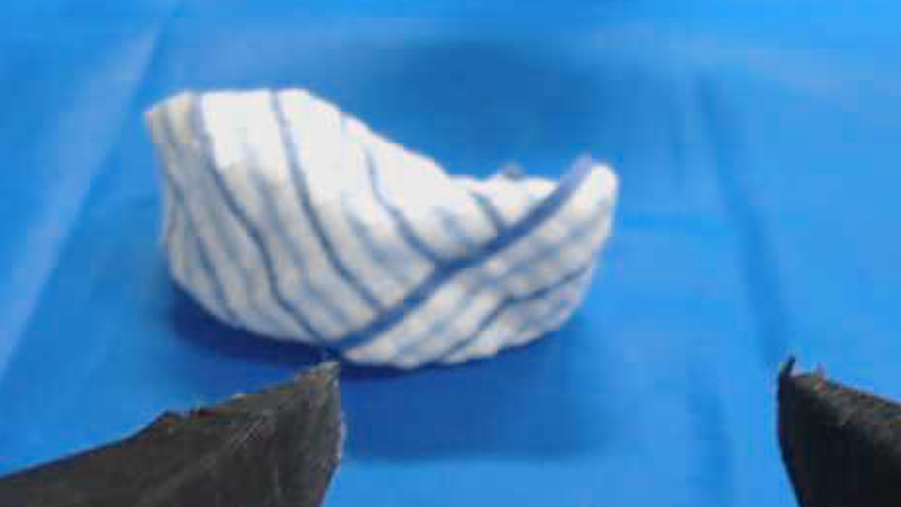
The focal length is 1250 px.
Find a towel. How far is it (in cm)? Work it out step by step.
Pixel: (314, 233)
Edge pixels: (164, 188), (587, 287)
Apparent span = √((587 - 164)² + (287 - 188)²) = 434 px
True span ≈ 15.3 cm
Depth = focal length · true span / apparent span = 1250 · 15.3 / 434 = 44.1 cm
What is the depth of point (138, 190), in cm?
53.7
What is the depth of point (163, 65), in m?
0.626
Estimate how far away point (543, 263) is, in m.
0.439
